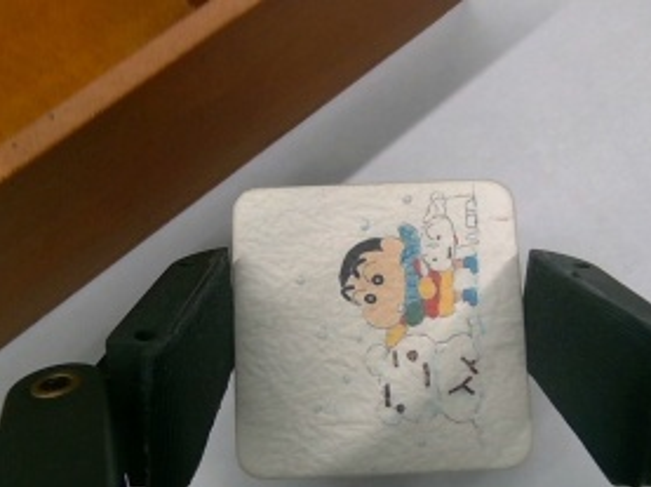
To pick up the coaster located at (381,389), how wide is it across, in m? Reply in plain English.
Side to side, the width of the coaster located at (381,389) is about 0.051 m.

Please compute the straight-line distance between the wooden tray located at (52,118) and the coaster located at (381,389). I need it in m. Reply in plain English.
As the crow flies, the wooden tray located at (52,118) to the coaster located at (381,389) is 0.078 m.

